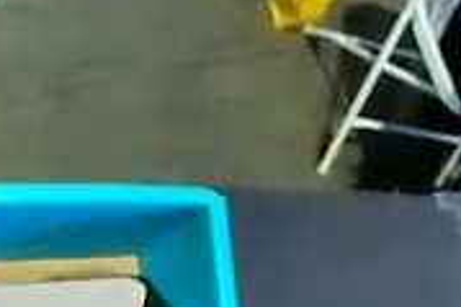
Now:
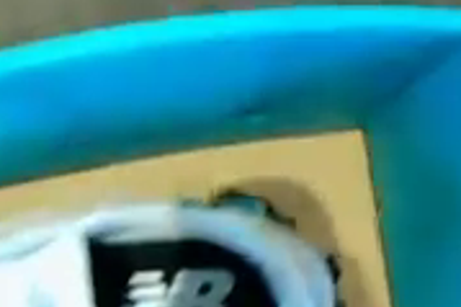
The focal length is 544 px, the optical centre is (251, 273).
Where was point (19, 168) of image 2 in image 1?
out of view
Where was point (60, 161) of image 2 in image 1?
out of view
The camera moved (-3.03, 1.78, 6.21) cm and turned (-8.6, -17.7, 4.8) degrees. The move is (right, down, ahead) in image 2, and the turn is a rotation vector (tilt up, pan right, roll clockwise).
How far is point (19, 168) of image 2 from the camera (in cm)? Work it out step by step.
Same point in image 1: out of view, so can't triangulate
Depth: about 24.6 cm
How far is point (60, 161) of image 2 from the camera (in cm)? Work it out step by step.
Same point in image 1: out of view, so can't triangulate
Depth: about 24.8 cm
